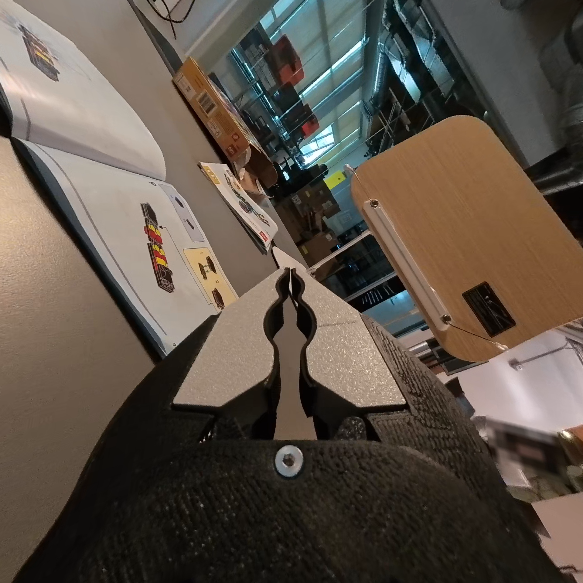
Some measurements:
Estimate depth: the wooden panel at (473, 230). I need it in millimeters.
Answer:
Looks like 359 millimeters.
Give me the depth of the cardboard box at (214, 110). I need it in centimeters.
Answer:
I'd estimate 38.7 centimeters.
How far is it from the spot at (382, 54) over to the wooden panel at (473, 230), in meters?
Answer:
I get 5.321 meters.
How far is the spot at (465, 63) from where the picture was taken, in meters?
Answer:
The depth is 2.157 meters.
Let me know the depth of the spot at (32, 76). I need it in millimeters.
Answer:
133 millimeters from the camera.
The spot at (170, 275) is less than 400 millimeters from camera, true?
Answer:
yes
